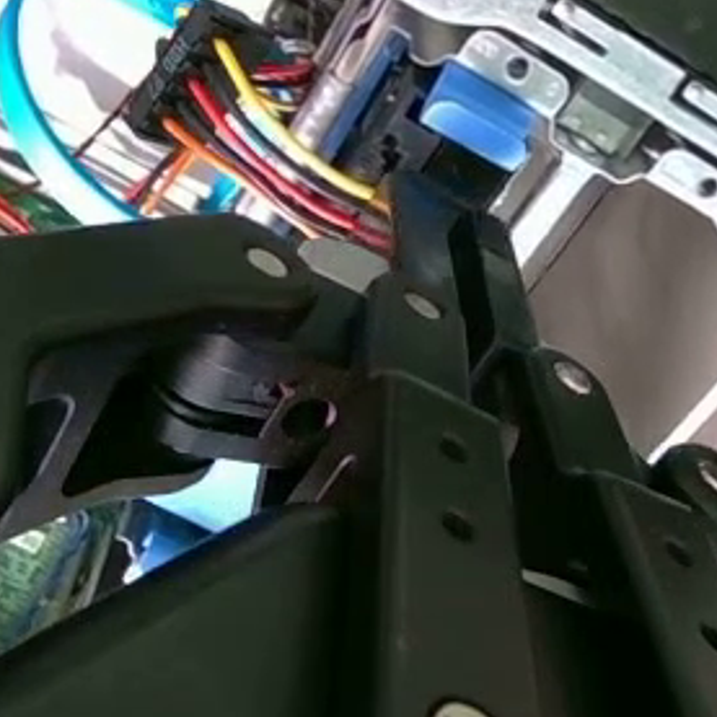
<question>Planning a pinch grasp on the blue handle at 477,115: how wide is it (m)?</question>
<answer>~0.010 meters</answer>
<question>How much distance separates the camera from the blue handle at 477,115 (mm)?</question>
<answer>~151 millimeters</answer>
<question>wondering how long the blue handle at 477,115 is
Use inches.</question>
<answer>~0.7 inches</answer>
